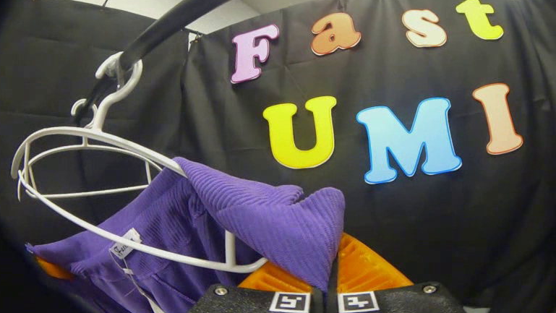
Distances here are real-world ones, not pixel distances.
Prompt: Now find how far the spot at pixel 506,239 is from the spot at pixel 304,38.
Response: Estimated: 130.7 centimetres.

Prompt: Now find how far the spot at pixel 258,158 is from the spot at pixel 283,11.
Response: Estimated: 89.4 centimetres.

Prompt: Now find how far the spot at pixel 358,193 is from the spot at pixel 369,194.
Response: Estimated: 3.7 centimetres.

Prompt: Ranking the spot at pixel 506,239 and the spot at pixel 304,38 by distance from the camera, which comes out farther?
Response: The spot at pixel 304,38 lies farther out.

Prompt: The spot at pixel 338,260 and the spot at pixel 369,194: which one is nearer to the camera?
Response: The spot at pixel 338,260 is nearer the lens.

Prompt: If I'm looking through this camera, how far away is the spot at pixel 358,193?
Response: The spot at pixel 358,193 sits about 77.5 centimetres away.

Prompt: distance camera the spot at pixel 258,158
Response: Depth: 101.5 centimetres.

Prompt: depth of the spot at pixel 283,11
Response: Somewhere near 103.5 centimetres.

